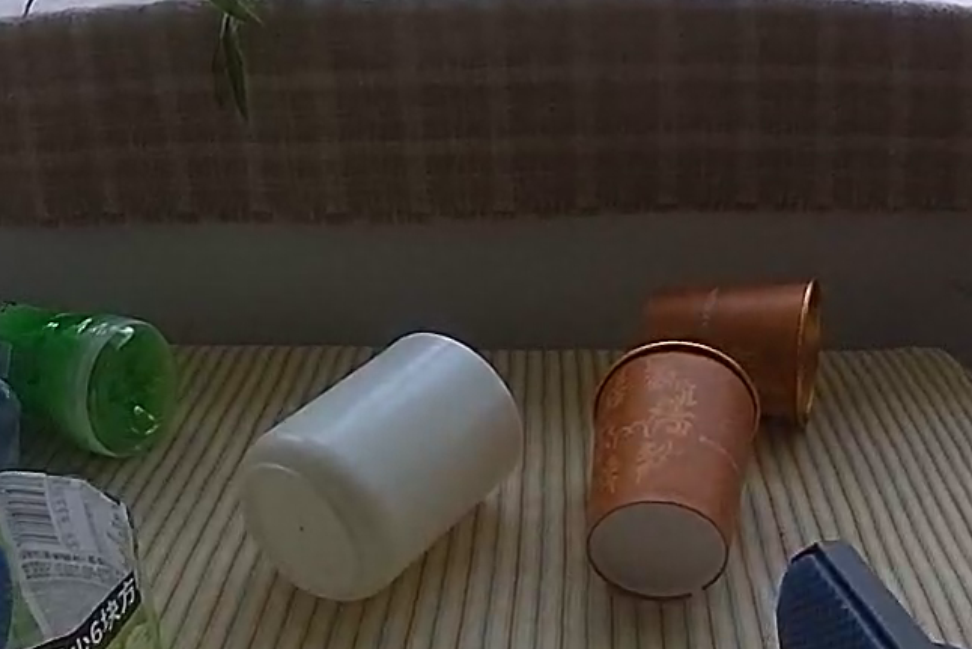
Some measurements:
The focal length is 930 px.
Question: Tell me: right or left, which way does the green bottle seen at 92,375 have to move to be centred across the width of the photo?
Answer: right

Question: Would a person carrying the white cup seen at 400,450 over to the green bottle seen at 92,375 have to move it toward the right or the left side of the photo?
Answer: left

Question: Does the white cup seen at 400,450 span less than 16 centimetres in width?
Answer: Yes.

